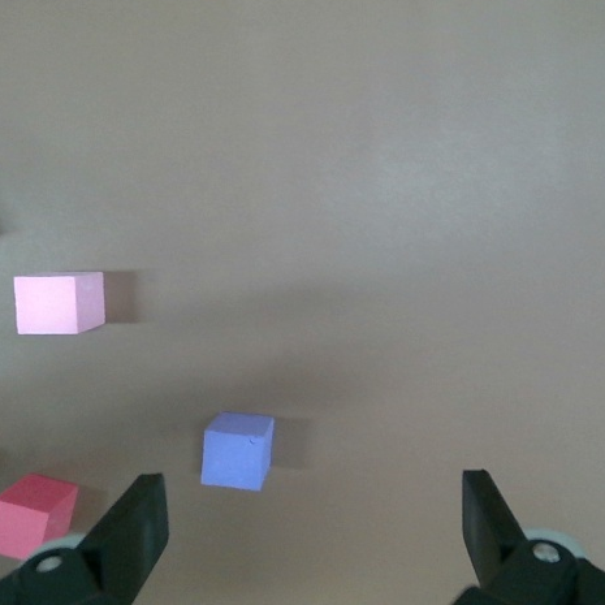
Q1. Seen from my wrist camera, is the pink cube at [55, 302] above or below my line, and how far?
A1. Up by 0.5 inches

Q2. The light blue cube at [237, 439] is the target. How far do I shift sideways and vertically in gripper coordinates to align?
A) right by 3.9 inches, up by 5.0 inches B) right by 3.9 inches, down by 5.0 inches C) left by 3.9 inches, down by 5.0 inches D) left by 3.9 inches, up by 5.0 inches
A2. C) left by 3.9 inches, down by 5.0 inches

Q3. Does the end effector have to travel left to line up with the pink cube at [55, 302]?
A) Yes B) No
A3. A) Yes

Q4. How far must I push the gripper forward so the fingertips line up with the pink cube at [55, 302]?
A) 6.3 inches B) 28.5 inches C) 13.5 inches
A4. C) 13.5 inches

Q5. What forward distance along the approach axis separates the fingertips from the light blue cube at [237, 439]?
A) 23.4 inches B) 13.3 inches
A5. B) 13.3 inches

